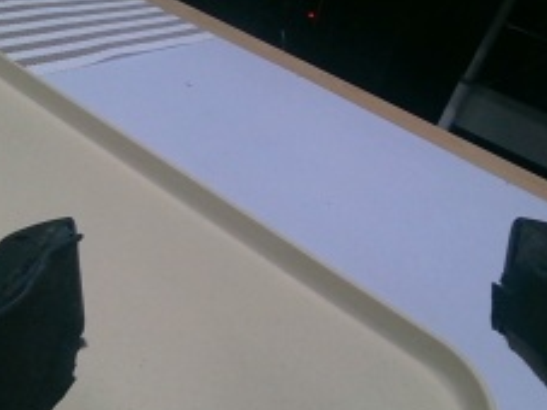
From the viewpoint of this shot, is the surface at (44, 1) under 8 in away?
Nope.

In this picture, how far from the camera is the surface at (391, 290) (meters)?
0.270 m.

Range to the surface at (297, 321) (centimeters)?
23.0 cm.

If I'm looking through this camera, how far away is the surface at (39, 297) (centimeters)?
7.4 cm.

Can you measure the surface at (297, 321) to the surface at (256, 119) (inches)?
7.6 in.

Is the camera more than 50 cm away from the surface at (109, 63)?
Nope.

